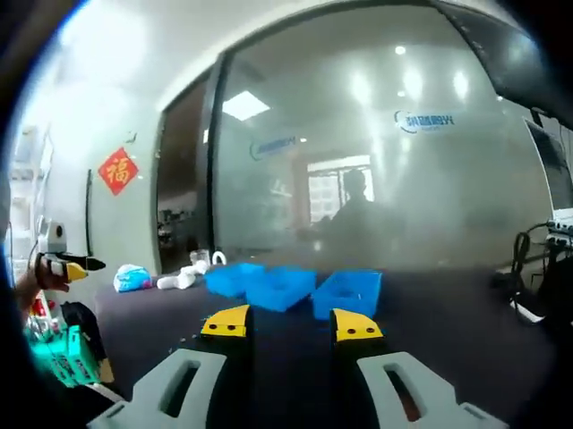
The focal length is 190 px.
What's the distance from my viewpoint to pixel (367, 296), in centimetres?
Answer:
approx. 40 centimetres
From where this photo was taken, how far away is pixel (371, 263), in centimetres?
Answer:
approx. 62 centimetres
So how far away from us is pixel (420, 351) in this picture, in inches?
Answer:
approx. 7 inches
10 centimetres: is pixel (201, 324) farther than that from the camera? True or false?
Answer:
true
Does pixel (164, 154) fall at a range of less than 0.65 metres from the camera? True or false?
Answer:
false
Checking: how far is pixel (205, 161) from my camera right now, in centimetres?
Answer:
approx. 97 centimetres
